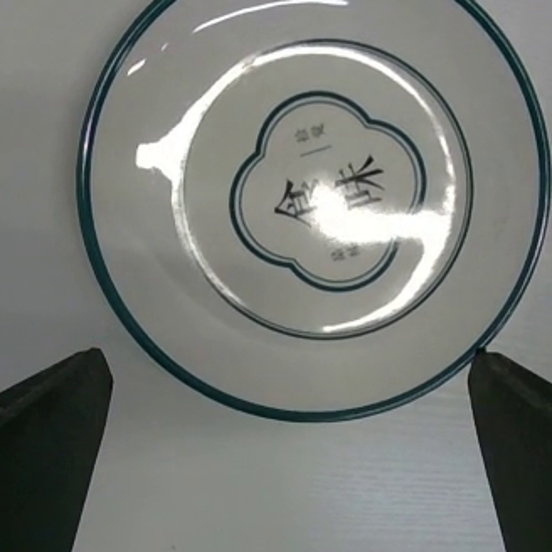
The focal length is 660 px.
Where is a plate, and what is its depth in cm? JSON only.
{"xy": [315, 155], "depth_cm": 26.0}
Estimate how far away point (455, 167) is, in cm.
26.8
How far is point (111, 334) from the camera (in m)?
0.26
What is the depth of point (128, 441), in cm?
26.6
